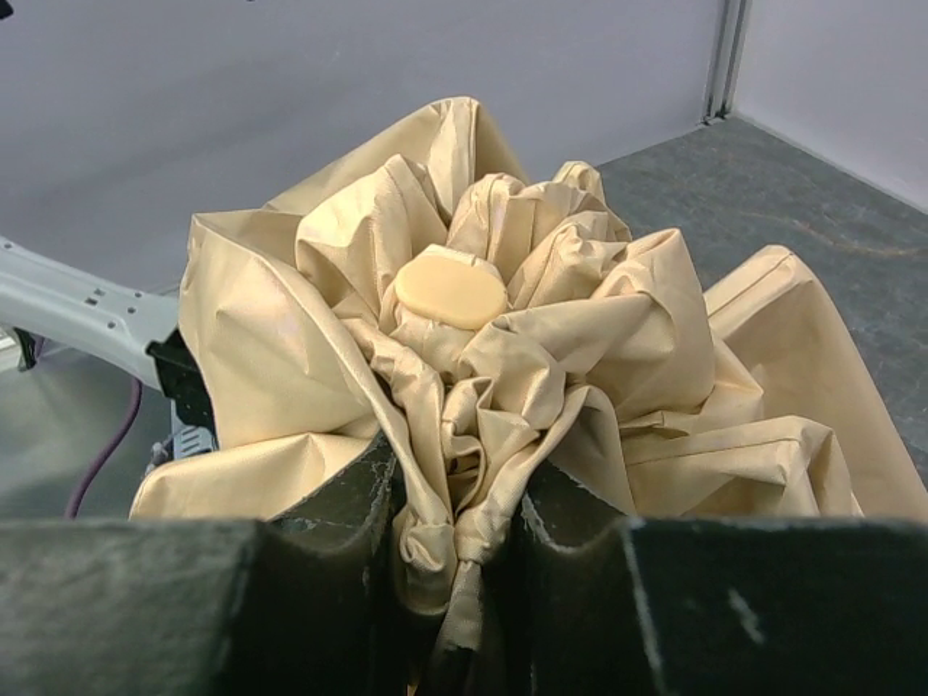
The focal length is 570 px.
The camera is staying still. Which way should the fabric at 727,402 move so it's centred from side to side in the photo? left
Going by the photo, to move the fabric at 727,402 to where the pale round knob is, would you go right or left? left
Relative to the photo, should the pale round knob be pushed down or up so it arrives at the fabric at 727,402? down
